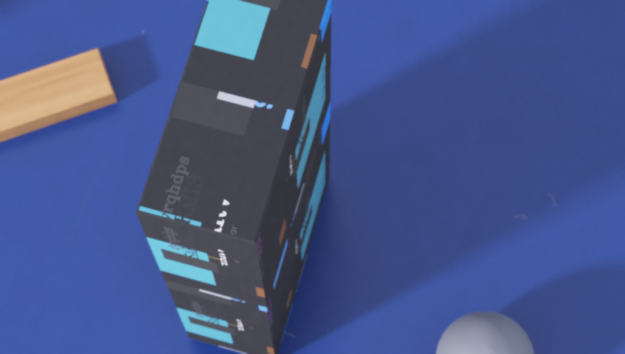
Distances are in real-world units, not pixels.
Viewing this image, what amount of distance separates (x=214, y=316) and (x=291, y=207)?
2.68 inches

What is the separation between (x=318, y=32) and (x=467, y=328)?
0.166 metres

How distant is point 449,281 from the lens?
0.593m

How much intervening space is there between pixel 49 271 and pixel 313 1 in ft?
0.704

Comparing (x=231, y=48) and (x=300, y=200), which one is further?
(x=300, y=200)

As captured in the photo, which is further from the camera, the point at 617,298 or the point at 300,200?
the point at 617,298

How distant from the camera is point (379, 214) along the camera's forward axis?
1.979 ft

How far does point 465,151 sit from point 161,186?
0.730ft

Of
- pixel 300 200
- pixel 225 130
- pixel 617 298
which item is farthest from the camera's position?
pixel 617 298

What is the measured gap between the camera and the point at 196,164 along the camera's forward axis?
1.388 feet

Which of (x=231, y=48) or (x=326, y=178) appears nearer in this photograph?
(x=231, y=48)

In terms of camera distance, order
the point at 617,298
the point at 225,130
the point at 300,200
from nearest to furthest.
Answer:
the point at 225,130
the point at 300,200
the point at 617,298

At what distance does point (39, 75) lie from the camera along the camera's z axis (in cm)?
61.3

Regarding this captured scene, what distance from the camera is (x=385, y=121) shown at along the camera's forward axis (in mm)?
617

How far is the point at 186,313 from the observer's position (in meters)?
0.539

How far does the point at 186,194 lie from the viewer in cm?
42.0

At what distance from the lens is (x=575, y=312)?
0.588m

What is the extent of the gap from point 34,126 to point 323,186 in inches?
5.18

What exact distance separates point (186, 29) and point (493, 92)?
14.1 cm

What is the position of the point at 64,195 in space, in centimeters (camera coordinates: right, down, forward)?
(-10.8, 0.8, 60.7)

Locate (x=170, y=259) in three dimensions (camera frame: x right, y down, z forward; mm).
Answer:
(-47, 27, 463)

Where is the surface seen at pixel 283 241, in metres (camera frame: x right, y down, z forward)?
(-0.010, 0.023, 0.489)

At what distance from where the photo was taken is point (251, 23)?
438 millimetres
